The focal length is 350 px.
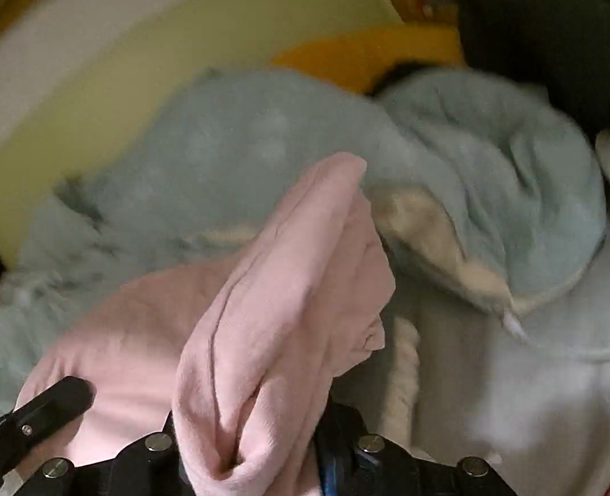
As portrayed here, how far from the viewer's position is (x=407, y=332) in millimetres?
260

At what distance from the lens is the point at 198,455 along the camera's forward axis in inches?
2.65

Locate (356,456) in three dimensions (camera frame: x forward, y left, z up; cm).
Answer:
(7.2, -1.4, -4.9)

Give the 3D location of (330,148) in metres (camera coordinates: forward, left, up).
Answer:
(0.347, -0.028, 0.101)

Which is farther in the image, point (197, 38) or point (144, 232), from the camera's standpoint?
point (197, 38)

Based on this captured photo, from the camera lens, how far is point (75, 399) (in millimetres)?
124

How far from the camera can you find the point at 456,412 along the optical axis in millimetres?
193

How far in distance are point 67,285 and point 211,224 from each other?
30.4 centimetres

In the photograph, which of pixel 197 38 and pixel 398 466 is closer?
pixel 398 466

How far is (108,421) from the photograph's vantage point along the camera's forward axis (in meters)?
0.119

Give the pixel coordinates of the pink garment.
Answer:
(282, 312)

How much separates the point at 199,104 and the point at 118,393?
0.576 metres

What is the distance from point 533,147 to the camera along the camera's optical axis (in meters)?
0.258

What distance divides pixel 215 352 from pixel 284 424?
26 millimetres

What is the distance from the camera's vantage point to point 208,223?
18.08 inches

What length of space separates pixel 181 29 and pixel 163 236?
58.1cm

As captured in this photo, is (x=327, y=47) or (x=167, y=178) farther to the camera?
(x=327, y=47)

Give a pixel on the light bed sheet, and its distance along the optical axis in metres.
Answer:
(537, 392), 0.171 metres

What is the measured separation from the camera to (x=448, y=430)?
0.185 meters
